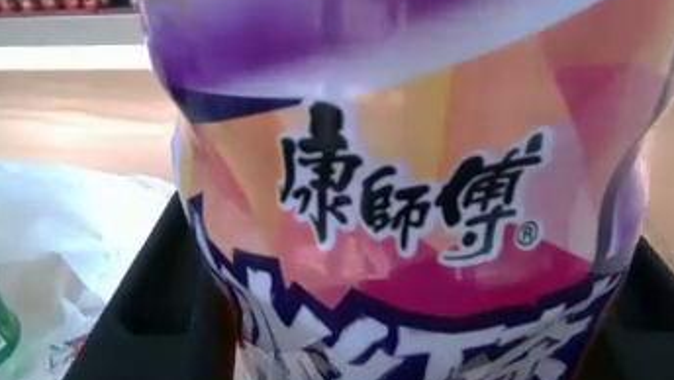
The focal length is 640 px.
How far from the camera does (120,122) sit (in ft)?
2.153

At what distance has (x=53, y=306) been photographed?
454 millimetres

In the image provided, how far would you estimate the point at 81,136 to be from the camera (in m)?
0.676

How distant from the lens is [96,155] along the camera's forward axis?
26.86 inches

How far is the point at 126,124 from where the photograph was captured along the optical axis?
2.151 ft

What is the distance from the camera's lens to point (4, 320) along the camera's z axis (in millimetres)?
389

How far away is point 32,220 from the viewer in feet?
1.569
